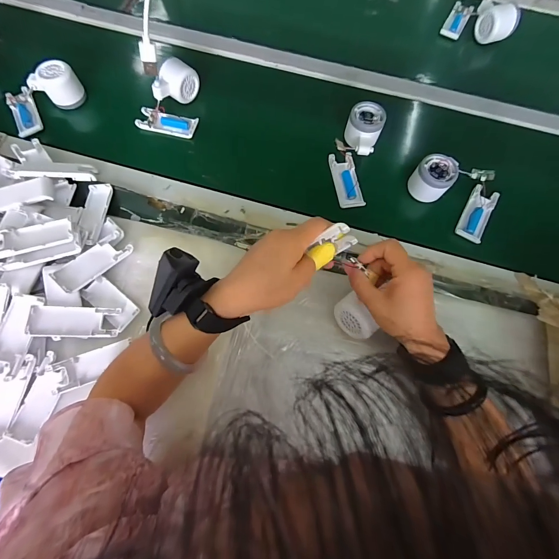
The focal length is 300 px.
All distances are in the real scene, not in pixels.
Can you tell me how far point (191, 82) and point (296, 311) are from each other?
0.444 metres

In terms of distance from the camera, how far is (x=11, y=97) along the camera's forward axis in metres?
0.517

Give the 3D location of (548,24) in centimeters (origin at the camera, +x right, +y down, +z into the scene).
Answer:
(58.4, -55.5, 65.5)

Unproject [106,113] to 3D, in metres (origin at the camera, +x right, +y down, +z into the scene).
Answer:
(-0.349, -0.337, 0.598)

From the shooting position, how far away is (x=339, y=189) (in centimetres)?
49.9

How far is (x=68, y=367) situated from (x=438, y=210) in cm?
59.5

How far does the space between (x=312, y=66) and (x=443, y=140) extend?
1.340 ft

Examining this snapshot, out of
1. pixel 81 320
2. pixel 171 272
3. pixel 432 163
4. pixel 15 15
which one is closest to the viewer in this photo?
pixel 171 272

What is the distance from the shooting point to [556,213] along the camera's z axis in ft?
2.047

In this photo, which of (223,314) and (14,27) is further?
(14,27)

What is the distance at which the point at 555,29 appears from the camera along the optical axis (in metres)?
0.673

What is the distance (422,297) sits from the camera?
1.022 ft

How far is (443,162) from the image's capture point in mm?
468

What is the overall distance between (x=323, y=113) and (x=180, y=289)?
0.461m

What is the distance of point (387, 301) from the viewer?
0.321 metres

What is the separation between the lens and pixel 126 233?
450mm

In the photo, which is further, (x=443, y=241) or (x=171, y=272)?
(x=443, y=241)

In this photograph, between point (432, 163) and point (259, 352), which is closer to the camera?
point (259, 352)

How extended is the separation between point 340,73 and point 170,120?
1.075 ft

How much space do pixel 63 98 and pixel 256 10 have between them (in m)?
0.491

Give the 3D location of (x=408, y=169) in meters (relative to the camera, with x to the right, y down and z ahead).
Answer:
(0.220, -0.188, 0.514)

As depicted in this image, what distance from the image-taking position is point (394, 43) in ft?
2.156

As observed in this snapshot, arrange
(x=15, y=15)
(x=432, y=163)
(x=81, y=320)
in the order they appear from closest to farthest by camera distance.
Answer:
(x=81, y=320) < (x=432, y=163) < (x=15, y=15)
